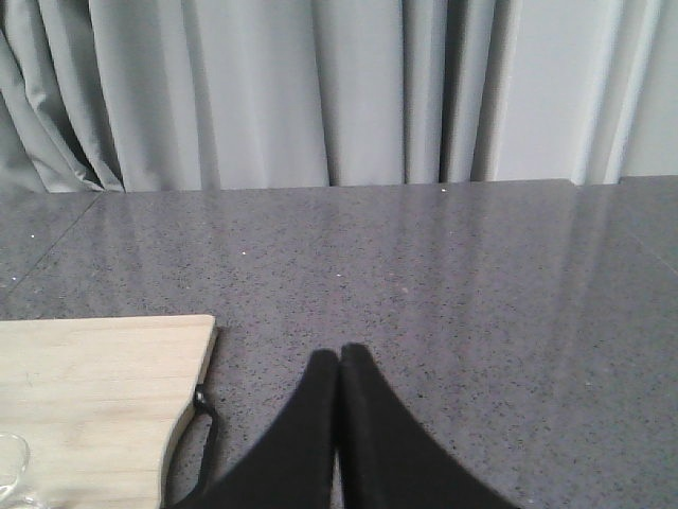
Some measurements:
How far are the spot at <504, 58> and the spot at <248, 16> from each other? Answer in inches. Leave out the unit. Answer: 13.3
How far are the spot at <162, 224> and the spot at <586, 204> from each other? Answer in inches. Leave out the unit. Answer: 21.9
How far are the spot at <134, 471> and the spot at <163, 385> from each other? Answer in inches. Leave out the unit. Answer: 2.8
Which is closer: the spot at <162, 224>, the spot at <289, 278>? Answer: spot at <289, 278>
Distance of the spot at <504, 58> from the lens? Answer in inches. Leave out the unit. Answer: 27.3
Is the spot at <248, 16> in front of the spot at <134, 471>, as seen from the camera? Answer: No.
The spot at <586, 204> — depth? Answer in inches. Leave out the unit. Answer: 27.7
